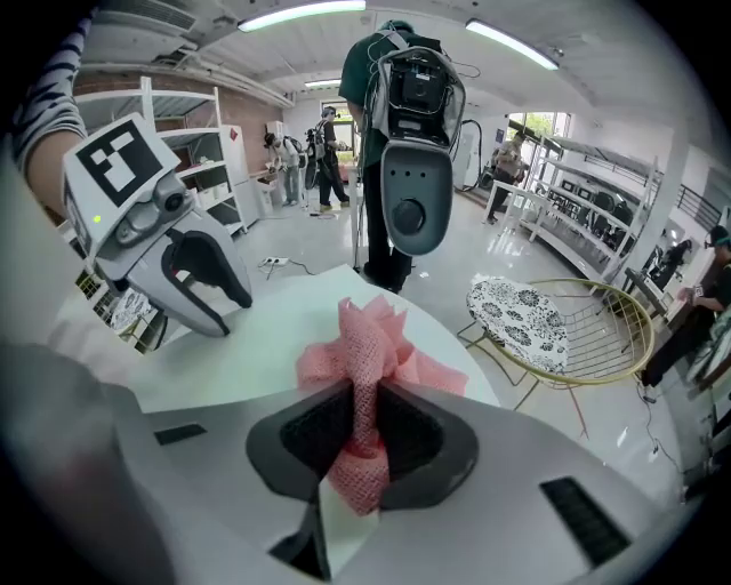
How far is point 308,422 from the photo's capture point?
6.0 cm

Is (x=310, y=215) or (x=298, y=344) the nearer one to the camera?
(x=298, y=344)

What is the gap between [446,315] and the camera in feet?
3.544

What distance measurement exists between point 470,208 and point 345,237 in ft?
9.167

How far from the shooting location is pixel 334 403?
0.079 metres

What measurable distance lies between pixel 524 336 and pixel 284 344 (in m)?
0.634

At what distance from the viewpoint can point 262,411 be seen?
5.5 centimetres

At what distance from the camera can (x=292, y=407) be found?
64 mm

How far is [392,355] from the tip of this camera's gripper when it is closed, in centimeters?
2.7

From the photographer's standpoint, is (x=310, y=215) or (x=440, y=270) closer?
(x=440, y=270)

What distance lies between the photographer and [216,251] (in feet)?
0.440

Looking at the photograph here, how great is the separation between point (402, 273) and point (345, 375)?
3.792 feet

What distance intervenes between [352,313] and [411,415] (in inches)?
2.72

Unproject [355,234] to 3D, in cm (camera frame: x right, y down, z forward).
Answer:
(-8.1, -47.0, 131.2)

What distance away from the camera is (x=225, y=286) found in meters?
0.149

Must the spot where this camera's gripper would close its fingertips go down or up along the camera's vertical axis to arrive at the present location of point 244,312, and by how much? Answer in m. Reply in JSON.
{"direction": "up", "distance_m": 0.035}

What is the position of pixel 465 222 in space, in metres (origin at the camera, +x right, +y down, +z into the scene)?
(1.577, -1.152, 2.406)

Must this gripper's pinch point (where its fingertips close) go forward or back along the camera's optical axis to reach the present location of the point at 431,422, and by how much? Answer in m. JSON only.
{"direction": "back", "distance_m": 0.050}

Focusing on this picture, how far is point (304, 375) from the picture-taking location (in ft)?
0.366

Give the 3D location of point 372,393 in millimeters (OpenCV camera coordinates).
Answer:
(4, 60, 96)

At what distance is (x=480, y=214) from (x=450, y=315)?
2898 mm

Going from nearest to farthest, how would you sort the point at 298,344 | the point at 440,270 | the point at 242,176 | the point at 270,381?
the point at 270,381 → the point at 298,344 → the point at 440,270 → the point at 242,176

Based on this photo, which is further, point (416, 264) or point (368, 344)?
point (416, 264)

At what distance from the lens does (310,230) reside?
207.4cm

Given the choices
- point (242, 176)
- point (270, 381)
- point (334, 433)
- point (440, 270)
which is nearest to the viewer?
point (334, 433)

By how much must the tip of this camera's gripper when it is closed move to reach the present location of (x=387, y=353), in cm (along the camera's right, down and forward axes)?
(2.1, -1.5, 0.0)

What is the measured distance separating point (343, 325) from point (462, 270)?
164.5cm
